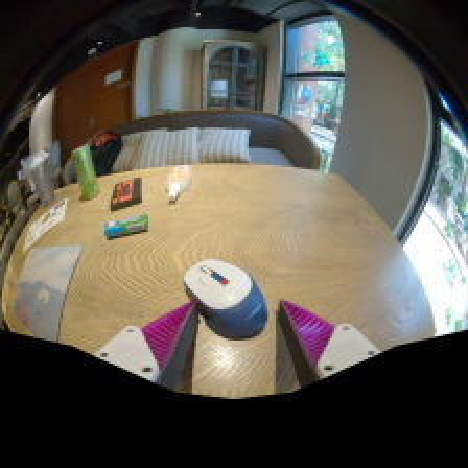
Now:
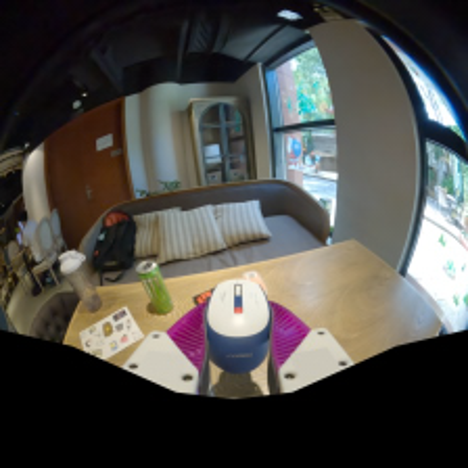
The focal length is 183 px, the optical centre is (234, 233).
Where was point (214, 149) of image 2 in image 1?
[221, 84]
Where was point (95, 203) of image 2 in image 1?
[96, 132]
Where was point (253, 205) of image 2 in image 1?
[241, 133]
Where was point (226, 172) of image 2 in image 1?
[230, 107]
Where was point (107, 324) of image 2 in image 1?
[48, 214]
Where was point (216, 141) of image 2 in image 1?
[224, 78]
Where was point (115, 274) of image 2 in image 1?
hidden
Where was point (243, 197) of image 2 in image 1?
[233, 125]
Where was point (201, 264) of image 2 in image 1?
hidden
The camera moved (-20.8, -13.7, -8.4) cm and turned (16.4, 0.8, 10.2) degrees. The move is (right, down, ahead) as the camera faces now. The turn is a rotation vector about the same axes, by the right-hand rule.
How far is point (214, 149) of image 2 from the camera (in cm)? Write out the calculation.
Match in image 1: (221, 84)
Lens distortion: too large to triangulate
Estimated depth ≈ 229.3 cm
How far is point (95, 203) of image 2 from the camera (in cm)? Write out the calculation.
Match in image 1: (96, 132)
Lens distortion: too large to triangulate
Estimated depth ≈ 234.3 cm
